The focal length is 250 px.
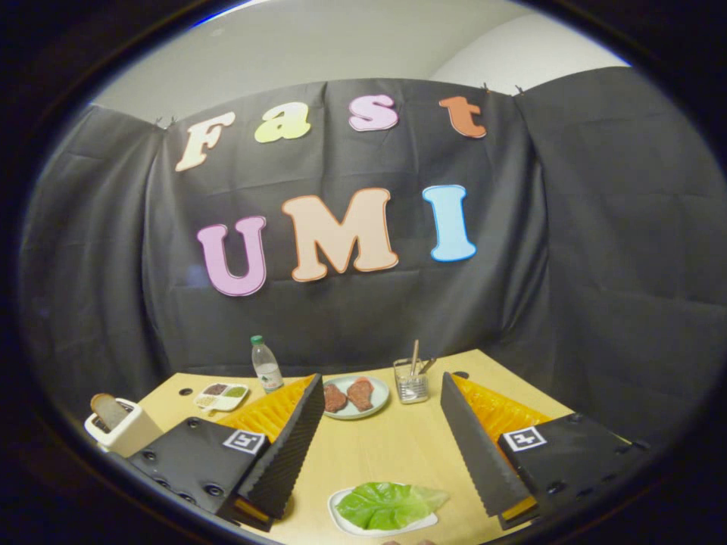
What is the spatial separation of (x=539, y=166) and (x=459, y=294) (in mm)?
708

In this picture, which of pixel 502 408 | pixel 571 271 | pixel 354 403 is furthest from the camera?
pixel 571 271

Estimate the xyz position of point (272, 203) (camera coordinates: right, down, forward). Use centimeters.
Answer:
(-32.6, -28.0, 81.0)

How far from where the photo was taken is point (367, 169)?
2.681 feet

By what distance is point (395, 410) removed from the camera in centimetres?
51.7

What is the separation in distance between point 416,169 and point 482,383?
33.20 inches

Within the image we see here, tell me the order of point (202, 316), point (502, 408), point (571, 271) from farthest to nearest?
point (202, 316) > point (571, 271) > point (502, 408)

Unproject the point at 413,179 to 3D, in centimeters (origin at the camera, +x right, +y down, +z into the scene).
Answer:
(17.3, -38.4, 82.3)

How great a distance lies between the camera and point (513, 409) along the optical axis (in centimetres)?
8.2

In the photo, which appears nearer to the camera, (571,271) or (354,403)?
(354,403)

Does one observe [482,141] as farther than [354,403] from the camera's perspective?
Yes

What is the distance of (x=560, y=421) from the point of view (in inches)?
2.17

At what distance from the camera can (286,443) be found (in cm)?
7.2

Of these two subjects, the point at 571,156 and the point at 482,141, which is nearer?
the point at 571,156

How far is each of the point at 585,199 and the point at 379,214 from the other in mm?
750

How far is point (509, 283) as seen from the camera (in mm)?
817

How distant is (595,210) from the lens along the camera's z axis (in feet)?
1.74

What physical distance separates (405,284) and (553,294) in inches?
23.48

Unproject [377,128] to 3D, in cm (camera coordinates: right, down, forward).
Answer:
(3.8, -64.8, 81.9)

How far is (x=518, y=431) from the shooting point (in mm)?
59

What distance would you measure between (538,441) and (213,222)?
1.02 meters

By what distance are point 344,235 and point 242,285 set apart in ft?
1.37

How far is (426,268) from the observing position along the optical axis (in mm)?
843
